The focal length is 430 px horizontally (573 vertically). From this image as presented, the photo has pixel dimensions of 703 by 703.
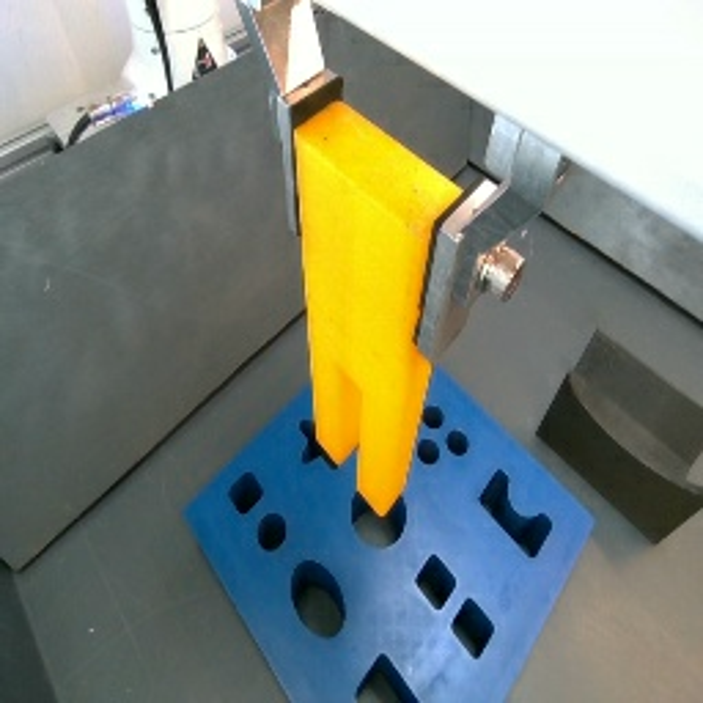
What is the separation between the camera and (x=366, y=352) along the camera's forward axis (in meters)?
0.161

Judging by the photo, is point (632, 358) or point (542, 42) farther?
point (632, 358)

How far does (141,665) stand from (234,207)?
31.6 cm

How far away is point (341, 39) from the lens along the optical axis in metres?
0.458

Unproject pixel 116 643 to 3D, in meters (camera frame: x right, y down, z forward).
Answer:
(-0.176, 0.168, 0.330)

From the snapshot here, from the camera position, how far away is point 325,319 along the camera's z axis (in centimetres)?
17.3

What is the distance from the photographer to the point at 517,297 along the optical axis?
1.658 feet

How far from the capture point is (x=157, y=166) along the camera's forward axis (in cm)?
40.0

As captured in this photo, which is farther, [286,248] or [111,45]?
[111,45]

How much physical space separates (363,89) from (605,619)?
0.452 metres

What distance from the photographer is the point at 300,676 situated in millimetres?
277

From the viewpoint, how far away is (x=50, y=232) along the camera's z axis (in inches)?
13.82

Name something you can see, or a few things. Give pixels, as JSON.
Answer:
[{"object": "blue block", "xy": [275, 539]}]

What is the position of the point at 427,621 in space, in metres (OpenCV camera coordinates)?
(0.057, 0.137, 0.293)

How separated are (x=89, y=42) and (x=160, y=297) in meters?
0.488

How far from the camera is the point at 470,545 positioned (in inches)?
12.52

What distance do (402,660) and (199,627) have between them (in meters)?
0.162

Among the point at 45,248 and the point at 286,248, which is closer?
the point at 45,248
